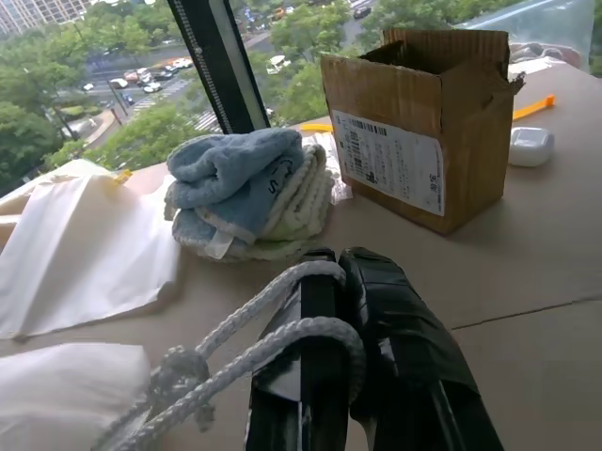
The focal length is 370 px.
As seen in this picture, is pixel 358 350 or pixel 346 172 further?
pixel 346 172

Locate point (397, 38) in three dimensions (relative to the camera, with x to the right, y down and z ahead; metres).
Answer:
(0.088, -0.166, 0.322)

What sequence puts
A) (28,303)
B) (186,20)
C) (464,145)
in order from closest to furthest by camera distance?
1. (464,145)
2. (28,303)
3. (186,20)

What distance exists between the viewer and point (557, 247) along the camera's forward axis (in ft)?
0.858

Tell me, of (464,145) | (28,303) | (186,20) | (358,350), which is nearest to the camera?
(358,350)

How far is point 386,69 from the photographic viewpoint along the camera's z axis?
248 millimetres

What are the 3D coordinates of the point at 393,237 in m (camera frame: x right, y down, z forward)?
(0.082, 0.008, 0.313)

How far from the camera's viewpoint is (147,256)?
0.367 m

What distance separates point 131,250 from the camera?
0.382 m

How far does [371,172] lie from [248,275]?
0.140 meters

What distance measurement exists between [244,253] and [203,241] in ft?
0.135

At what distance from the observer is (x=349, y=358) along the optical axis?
6.0cm

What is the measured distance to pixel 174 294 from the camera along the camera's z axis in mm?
336

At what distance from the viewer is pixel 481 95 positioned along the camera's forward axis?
0.245m

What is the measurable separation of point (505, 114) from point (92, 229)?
41.1 centimetres

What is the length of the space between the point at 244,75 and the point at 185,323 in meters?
0.478

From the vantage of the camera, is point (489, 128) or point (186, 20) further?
point (186, 20)

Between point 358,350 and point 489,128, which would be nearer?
point 358,350

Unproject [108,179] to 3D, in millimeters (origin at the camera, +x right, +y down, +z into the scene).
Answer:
(-227, -58, 449)

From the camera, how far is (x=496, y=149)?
0.267 meters

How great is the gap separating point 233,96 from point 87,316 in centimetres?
42.4

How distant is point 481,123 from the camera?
0.251 m

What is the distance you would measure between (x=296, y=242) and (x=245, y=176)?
73mm
